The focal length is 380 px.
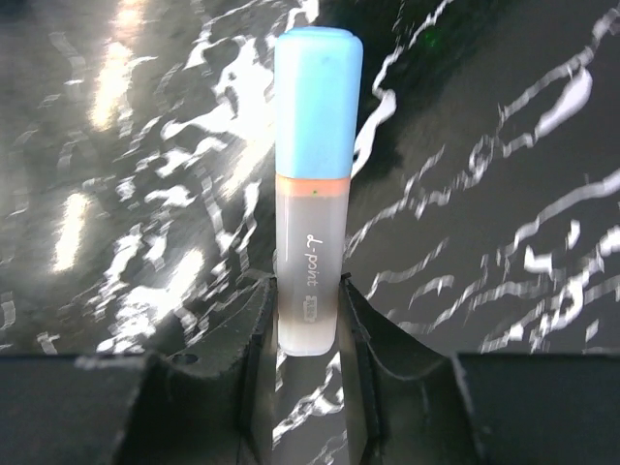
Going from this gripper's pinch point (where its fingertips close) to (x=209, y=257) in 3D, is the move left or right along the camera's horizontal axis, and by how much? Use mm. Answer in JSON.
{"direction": "left", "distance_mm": 56}

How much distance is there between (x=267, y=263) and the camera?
0.209 meters

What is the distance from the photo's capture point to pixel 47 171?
0.192m

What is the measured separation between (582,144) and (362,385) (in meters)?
0.147

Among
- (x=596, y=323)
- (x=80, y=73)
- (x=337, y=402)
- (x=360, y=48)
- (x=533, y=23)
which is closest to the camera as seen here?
(x=360, y=48)

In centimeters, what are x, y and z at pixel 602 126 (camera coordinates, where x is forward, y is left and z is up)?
(15.1, -11.6, 4.4)

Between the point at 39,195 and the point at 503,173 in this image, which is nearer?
the point at 503,173

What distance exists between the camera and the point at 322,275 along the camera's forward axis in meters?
0.126

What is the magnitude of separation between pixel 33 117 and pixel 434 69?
18.1cm

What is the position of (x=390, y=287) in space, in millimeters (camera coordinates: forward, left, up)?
(209, -42, -28)

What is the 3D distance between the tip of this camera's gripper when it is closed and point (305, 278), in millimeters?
23

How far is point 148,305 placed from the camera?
0.239m

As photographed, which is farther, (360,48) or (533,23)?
(533,23)

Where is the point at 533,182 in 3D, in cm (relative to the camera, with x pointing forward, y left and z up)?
(16.7, -9.7, 2.4)

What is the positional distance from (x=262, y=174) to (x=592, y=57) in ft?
0.456

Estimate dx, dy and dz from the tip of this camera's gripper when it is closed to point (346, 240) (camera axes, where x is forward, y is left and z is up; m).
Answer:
(0.046, -0.018, 0.017)

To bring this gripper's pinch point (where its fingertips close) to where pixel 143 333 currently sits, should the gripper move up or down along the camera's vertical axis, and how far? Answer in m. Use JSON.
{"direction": "down", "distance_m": 0.046}

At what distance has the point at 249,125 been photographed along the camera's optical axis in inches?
6.58

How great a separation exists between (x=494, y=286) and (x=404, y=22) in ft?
0.451

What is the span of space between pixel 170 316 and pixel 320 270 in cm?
15.4

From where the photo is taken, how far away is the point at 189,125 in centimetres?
17.0

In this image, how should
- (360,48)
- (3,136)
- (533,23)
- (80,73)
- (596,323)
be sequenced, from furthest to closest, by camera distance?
1. (596,323)
2. (3,136)
3. (80,73)
4. (533,23)
5. (360,48)

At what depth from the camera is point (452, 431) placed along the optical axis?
37 millimetres

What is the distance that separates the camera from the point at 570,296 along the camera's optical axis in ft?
0.653

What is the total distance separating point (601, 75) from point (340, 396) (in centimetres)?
23.4

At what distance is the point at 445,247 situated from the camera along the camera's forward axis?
0.626ft

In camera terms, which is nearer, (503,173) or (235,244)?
(503,173)
